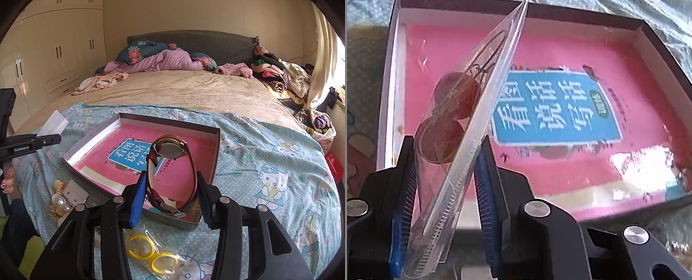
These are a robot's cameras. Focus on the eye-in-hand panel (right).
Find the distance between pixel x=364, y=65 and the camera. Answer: 0.251 meters
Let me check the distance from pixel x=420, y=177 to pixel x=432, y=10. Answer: 0.234 meters
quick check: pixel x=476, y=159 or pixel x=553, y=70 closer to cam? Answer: Pixel x=476, y=159
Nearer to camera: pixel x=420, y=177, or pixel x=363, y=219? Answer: Pixel x=363, y=219
